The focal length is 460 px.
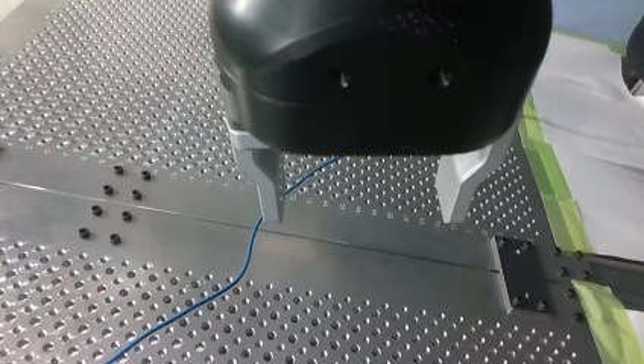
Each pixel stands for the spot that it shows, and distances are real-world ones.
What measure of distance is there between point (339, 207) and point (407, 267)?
4.23 inches

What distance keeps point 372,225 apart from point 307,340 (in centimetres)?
16.6

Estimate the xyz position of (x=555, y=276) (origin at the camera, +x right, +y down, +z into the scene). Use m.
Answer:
(0.267, 0.094, 0.543)

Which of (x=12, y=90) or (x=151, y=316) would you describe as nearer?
(x=151, y=316)

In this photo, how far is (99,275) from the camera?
434mm

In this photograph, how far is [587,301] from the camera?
0.527 meters

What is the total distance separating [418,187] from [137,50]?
449mm

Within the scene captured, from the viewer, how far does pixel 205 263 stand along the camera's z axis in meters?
0.464

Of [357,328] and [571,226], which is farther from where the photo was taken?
[571,226]

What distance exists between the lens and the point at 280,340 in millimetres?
426

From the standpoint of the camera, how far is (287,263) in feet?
1.585

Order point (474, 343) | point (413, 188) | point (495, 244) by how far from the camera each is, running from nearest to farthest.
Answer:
point (474, 343) → point (495, 244) → point (413, 188)

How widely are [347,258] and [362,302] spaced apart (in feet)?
0.177

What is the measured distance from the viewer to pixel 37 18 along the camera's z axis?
67.8 centimetres

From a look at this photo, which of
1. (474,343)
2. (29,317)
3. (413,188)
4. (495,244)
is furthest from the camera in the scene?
(413,188)

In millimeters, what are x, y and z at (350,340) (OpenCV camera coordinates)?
(22, 137, 439)

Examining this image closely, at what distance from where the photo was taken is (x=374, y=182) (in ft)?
1.934

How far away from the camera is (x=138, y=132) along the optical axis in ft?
1.858

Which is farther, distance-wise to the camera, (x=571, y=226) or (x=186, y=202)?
(x=571, y=226)

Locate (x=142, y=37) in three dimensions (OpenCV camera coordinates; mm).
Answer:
(-280, -241, 700)

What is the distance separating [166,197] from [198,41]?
0.325 metres

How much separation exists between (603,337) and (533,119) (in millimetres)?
390

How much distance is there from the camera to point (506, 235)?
573 mm
